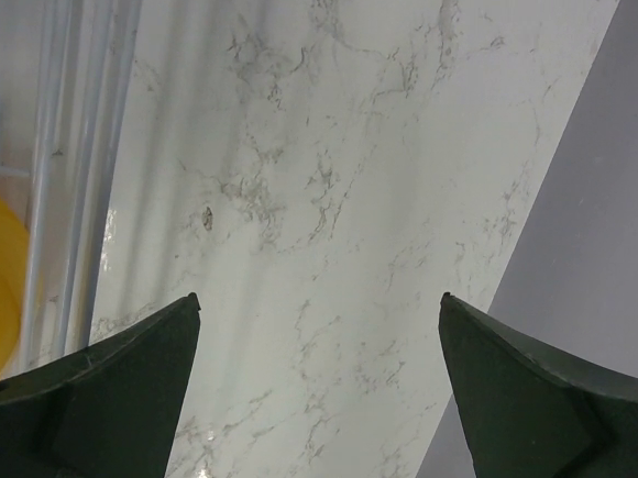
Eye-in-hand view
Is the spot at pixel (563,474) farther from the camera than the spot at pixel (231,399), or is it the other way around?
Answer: the spot at pixel (231,399)
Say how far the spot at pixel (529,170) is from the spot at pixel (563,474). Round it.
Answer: 0.32 m
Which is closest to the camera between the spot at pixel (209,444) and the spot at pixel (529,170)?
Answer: the spot at pixel (209,444)
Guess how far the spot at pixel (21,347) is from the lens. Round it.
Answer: 0.20 m
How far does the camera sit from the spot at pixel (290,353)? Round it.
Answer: 0.29 m
